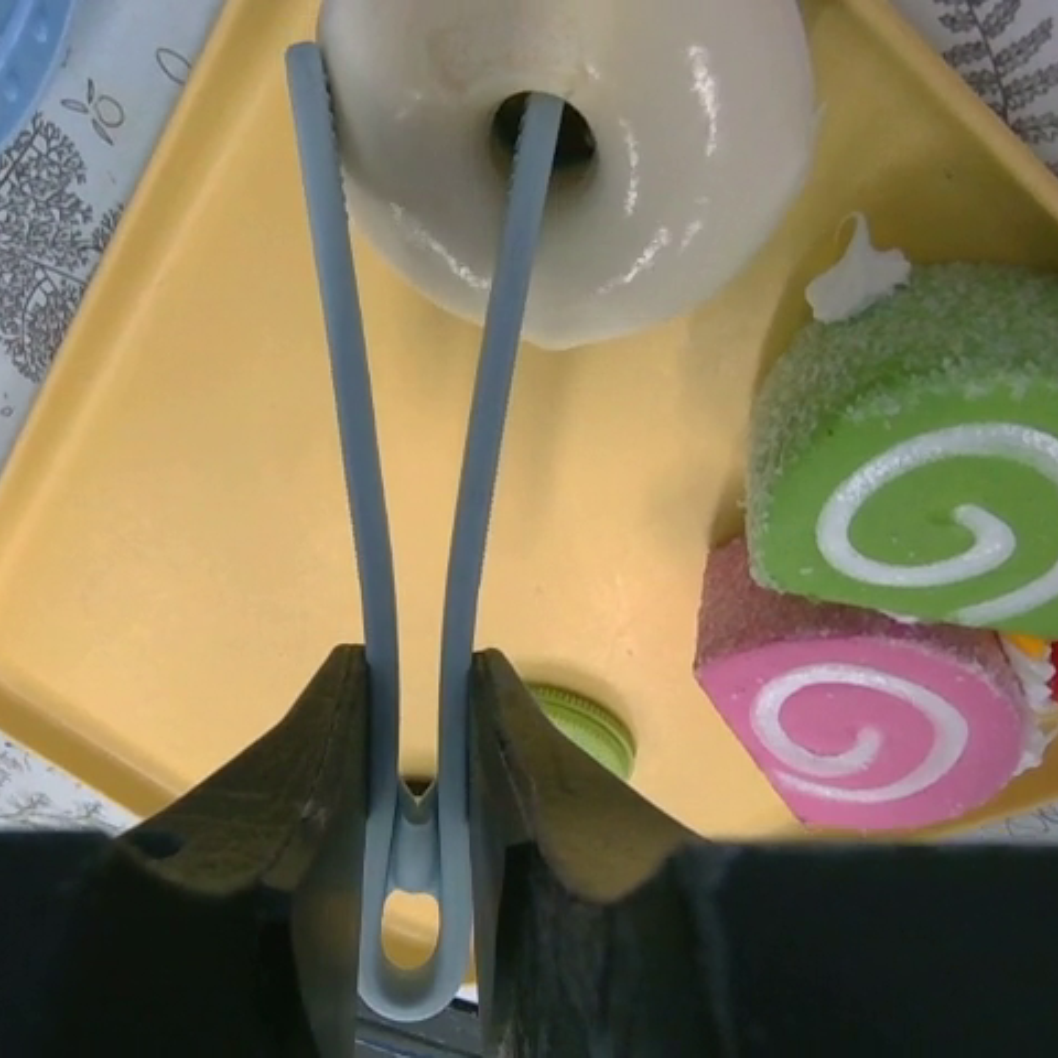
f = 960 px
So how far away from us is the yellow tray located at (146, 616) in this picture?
about 27.1cm

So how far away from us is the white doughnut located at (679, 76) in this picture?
about 11.3cm

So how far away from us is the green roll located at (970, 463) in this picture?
about 13.2cm

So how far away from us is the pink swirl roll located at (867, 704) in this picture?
about 16.8cm

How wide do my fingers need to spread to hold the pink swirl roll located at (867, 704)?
about 6.0cm

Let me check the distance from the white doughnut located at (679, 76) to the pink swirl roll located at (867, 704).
about 11.1cm

